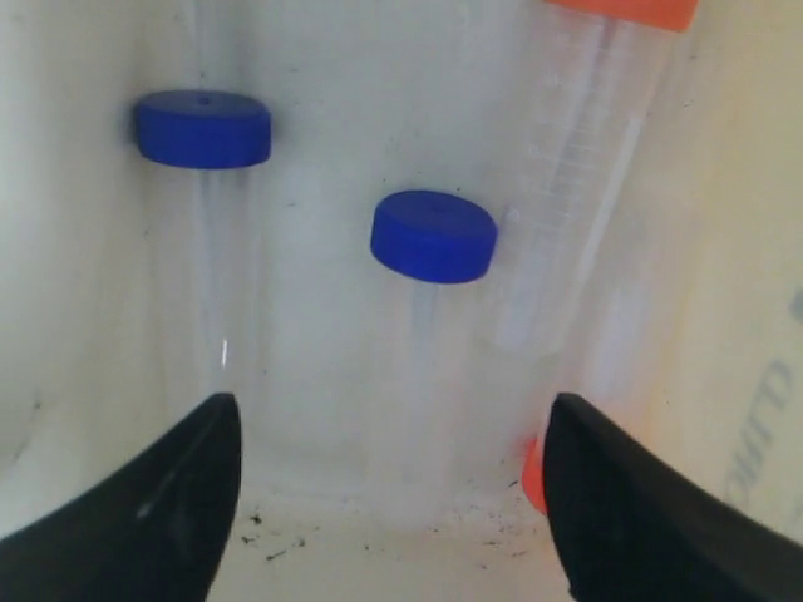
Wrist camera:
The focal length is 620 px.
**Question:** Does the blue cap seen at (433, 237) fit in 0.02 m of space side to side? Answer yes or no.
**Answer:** No

